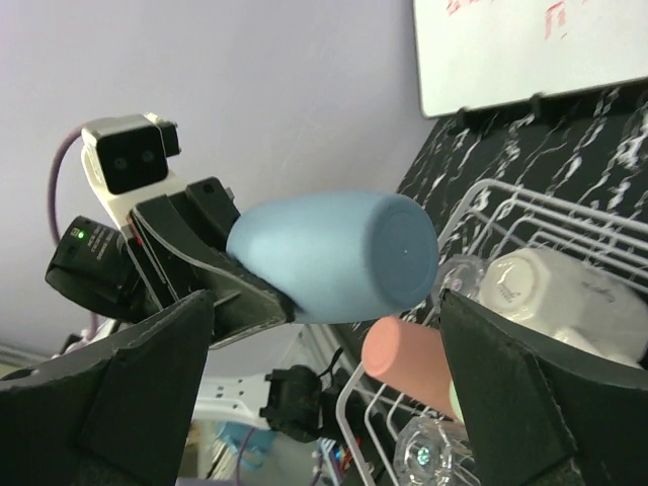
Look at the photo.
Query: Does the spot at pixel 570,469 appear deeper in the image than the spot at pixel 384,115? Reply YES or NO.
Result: NO
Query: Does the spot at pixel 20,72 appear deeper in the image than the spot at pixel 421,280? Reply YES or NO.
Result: YES
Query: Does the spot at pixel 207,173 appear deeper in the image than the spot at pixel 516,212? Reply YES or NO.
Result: YES
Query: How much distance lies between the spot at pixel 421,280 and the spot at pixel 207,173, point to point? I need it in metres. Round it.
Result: 0.61 metres
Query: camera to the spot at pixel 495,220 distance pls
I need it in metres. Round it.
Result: 0.52 metres
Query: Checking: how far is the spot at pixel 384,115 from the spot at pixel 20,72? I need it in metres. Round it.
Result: 0.60 metres
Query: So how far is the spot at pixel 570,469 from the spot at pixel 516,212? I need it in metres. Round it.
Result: 0.48 metres
